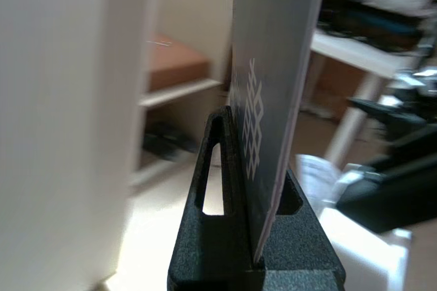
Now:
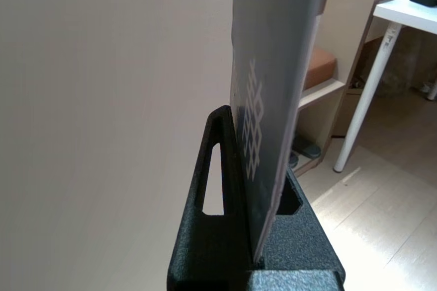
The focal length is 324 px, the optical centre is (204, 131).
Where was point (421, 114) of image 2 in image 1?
hidden
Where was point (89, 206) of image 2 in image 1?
out of view
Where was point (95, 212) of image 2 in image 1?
out of view
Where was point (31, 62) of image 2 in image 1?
out of view
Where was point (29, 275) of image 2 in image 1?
out of view
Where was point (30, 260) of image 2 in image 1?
out of view
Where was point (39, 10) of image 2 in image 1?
out of view
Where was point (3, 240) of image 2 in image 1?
out of view
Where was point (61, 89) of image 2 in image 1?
out of view
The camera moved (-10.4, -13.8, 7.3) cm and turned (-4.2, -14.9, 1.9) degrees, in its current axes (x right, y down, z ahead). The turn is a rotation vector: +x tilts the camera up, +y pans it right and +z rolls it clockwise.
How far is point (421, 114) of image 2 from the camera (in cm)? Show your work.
Match in image 1: hidden, so can't triangulate
Depth: about 180.5 cm
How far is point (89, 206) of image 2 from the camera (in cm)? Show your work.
Match in image 1: out of view, so can't triangulate
Depth: about 41.1 cm
